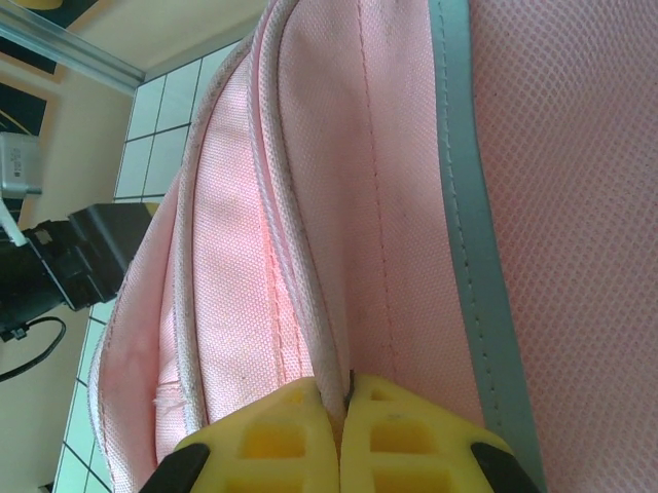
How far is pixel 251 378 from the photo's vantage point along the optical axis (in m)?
0.106

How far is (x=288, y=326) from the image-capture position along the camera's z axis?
103mm

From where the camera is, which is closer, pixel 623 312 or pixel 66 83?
pixel 623 312

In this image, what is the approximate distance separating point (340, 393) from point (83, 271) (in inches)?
10.23

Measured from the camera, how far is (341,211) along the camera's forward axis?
10.4cm

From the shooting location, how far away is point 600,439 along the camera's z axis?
0.088 m

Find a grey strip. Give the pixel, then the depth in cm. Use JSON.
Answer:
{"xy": [468, 226], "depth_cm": 9.7}

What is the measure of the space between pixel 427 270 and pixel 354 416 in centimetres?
4.4

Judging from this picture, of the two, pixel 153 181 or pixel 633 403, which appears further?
pixel 153 181

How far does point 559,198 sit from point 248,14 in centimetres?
51.7

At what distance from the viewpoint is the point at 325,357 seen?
81mm

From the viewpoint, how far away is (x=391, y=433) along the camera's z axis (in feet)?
0.229

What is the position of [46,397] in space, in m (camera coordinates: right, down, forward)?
(-0.457, 0.239, 0.651)

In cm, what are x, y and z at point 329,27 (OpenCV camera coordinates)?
(0.0, -6.2, 11.2)

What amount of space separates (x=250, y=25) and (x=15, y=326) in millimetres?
419

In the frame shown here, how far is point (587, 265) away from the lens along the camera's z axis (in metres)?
0.095

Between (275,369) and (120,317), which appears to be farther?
(120,317)

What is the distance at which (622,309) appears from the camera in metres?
0.093

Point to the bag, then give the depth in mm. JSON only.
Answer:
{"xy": [309, 185], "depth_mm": 96}
